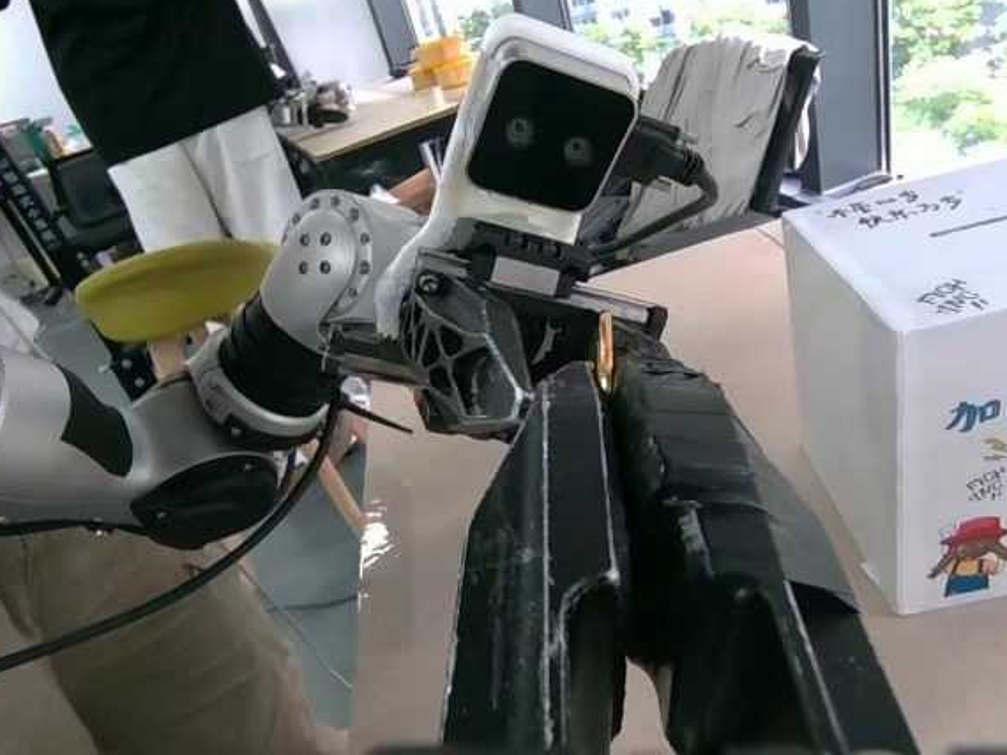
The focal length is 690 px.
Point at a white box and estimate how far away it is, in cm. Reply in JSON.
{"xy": [949, 294], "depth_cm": 27.6}
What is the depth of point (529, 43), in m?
0.19
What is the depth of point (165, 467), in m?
0.32
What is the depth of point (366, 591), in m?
0.39
